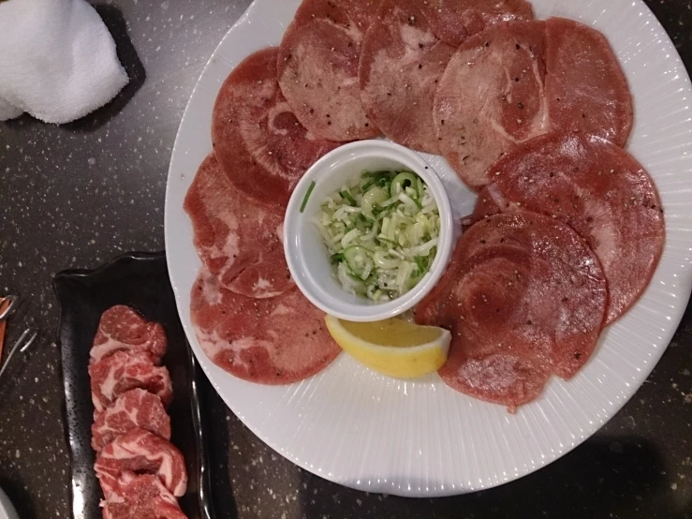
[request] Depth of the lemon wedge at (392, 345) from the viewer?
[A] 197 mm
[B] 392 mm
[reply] B
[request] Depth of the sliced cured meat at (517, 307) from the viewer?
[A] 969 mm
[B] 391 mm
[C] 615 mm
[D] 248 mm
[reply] B
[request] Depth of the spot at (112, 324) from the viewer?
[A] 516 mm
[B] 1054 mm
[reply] A
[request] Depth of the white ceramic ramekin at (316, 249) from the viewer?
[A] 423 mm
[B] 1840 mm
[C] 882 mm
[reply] A
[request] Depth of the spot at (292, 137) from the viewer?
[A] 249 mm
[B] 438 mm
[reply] B
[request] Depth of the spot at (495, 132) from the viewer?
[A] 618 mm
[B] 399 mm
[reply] B
